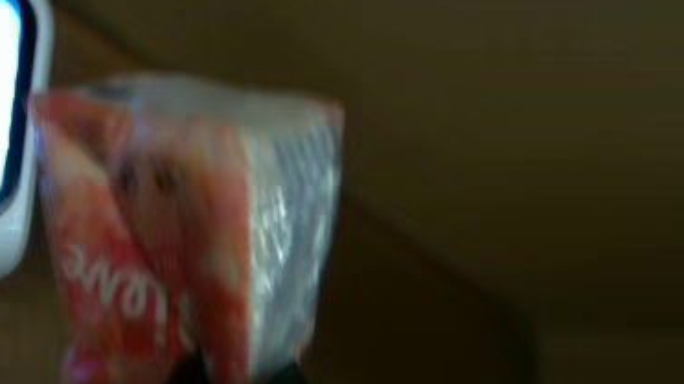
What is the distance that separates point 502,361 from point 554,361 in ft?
0.341

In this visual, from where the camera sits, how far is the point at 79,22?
300 mm

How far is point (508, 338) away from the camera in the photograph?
27.24 inches

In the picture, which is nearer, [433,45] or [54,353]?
[54,353]

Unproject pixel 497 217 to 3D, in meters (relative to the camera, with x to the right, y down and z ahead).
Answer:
(0.117, 0.019, 0.488)

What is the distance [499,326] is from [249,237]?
635 millimetres

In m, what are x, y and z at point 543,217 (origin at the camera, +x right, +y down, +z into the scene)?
(0.148, 0.019, 0.481)

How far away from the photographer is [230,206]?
0.079 m

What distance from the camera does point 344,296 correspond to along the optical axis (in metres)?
0.459

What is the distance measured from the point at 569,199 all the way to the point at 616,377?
35.4cm

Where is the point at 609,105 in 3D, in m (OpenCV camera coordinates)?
(0.141, -0.047, 0.347)

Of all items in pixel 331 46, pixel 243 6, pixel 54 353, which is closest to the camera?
pixel 54 353

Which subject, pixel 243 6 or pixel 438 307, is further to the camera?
pixel 438 307

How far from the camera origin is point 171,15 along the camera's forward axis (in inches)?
11.72

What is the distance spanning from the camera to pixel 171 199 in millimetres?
84

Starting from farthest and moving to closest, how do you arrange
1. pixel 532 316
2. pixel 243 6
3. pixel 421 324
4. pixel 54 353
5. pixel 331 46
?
pixel 532 316 > pixel 421 324 > pixel 331 46 > pixel 243 6 > pixel 54 353

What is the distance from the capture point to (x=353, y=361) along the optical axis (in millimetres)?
458

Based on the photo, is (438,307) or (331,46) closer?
(331,46)

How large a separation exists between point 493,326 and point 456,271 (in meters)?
0.104

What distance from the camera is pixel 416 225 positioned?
0.511 metres

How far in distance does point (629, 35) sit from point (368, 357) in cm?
28.9

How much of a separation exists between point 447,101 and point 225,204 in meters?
0.288

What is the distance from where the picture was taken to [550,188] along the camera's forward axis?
438 mm
